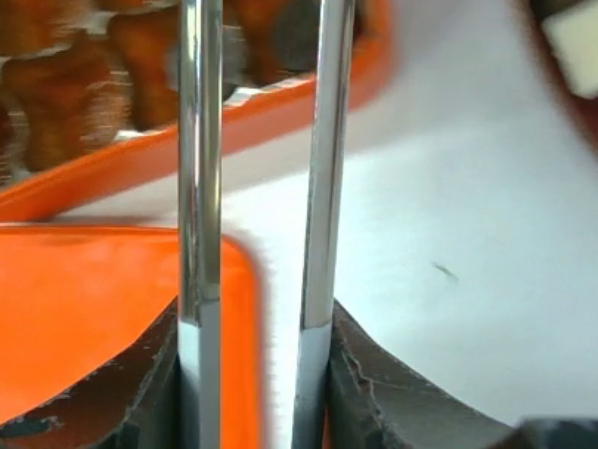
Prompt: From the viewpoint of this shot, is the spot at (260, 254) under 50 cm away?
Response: yes

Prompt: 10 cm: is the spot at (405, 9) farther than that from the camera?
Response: yes

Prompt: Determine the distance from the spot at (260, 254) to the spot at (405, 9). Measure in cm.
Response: around 10.8 cm

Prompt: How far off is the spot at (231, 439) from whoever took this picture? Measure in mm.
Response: around 254 mm

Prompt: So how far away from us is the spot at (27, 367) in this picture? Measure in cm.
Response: around 27.2 cm

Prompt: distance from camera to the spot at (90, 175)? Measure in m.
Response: around 0.218 m

